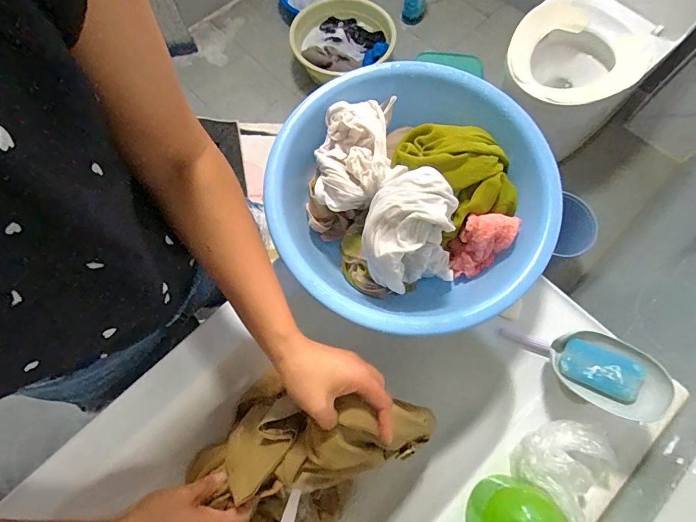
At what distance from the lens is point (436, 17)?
1576 millimetres

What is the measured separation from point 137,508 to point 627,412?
0.498 metres

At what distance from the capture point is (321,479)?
1.468ft

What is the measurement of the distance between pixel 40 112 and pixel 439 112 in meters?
0.457

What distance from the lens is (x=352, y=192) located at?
0.465 m

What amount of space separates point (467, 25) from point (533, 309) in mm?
1451

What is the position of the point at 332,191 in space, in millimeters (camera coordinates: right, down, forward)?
(-19, -84, 480)

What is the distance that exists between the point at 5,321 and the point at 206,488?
0.923ft

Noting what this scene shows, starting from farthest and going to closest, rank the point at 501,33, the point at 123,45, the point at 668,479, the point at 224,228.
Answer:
the point at 501,33 → the point at 668,479 → the point at 224,228 → the point at 123,45

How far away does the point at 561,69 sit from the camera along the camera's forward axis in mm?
1214

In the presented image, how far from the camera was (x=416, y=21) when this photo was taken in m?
1.540

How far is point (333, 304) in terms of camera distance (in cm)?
43.7

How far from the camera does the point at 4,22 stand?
0.646 ft

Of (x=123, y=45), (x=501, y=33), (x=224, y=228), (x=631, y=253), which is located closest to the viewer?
(x=123, y=45)

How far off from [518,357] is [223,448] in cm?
39.5

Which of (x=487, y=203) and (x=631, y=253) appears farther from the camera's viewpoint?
(x=631, y=253)

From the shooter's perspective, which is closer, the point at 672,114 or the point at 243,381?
the point at 243,381

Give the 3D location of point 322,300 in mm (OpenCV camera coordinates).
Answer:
(-28, 43, 436)

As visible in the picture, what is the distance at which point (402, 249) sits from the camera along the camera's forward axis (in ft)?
1.374

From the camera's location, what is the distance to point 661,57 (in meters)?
1.033

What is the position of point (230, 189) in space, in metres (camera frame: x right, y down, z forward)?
(-0.107, -0.065, 0.363)

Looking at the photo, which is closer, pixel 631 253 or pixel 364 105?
pixel 364 105

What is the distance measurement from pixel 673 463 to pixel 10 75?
0.640 meters
